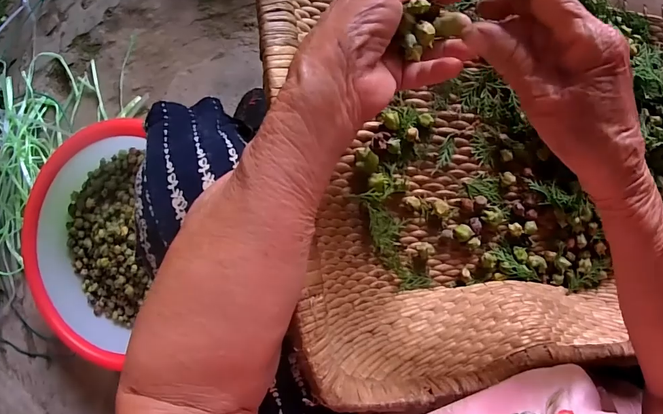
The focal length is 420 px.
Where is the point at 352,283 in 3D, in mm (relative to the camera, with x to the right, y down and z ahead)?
(17, 64, 345)

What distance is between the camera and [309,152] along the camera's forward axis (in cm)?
21.4

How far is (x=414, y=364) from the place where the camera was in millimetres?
318

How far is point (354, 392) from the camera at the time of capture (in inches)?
9.97

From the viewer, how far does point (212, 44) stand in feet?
2.219

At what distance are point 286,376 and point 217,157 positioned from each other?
0.153 m

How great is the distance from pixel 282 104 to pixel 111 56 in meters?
0.662

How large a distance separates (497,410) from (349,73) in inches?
8.94

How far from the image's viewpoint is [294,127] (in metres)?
0.209

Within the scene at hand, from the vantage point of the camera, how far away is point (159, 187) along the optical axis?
9.28 inches

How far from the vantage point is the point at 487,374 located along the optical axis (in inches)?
10.91

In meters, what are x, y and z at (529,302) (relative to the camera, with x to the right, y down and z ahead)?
(0.174, 0.083, 0.332)

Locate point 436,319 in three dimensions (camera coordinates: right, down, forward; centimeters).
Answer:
(9.3, 10.0, 35.5)

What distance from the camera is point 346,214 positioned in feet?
1.153

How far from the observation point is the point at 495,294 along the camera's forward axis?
1.151 ft
